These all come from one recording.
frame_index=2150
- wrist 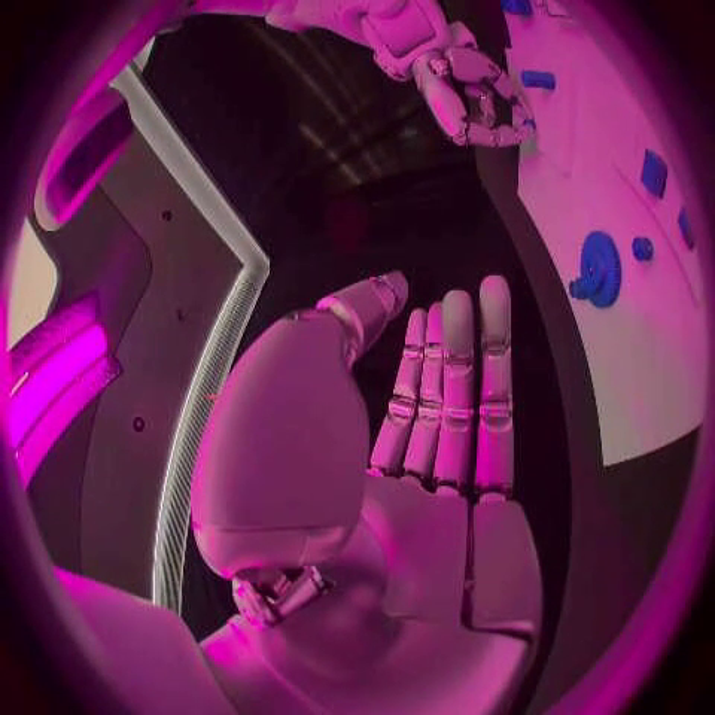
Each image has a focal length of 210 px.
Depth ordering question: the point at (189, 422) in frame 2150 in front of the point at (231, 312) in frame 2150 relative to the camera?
yes
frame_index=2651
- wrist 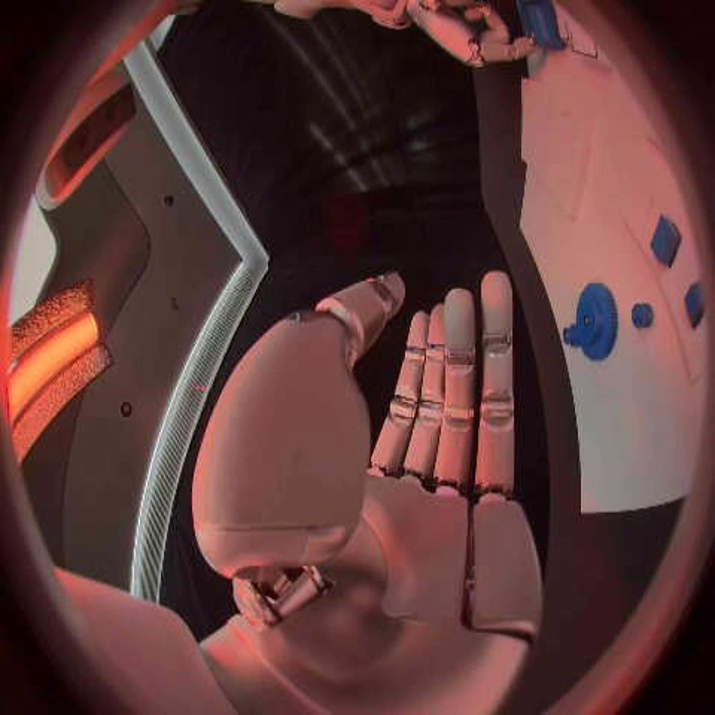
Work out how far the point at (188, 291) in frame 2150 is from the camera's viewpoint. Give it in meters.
~1.25 meters
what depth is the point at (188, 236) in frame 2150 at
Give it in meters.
~1.21 meters
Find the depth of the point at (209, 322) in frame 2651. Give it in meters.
~1.36 meters
